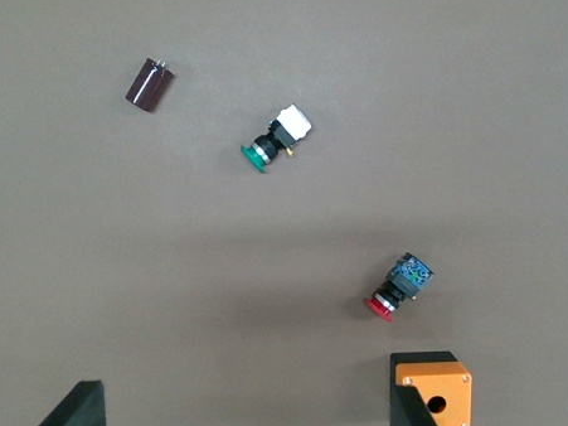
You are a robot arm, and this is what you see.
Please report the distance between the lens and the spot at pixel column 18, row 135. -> Approximately 55.8 centimeters.
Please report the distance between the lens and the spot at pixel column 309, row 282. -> Approximately 58.4 centimeters.
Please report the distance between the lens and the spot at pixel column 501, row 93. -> Approximately 55.5 centimeters.
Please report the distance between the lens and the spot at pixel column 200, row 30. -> Approximately 54.4 centimeters.
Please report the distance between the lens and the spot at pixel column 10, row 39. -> Approximately 54.4 centimeters.
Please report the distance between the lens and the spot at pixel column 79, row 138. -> Approximately 55.9 centimeters.
